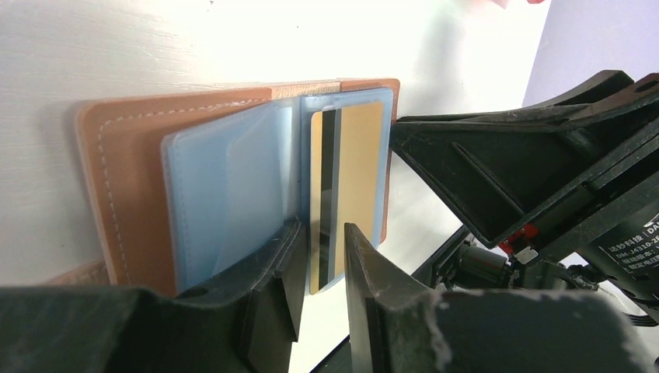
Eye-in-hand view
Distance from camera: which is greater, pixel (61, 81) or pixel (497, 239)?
pixel (497, 239)
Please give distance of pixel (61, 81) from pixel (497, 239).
roughly 17.6 cm
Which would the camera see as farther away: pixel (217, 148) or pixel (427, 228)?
pixel (427, 228)
